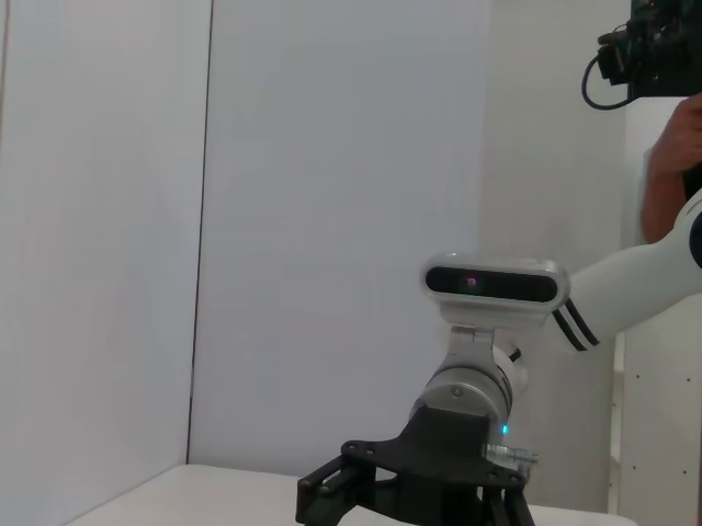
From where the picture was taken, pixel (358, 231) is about 0.88 meters away.
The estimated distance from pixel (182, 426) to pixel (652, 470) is 1.37 meters.
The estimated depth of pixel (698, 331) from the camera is 1.75 meters.
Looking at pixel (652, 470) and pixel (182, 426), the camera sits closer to pixel (182, 426).
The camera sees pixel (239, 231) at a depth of 0.91 meters.
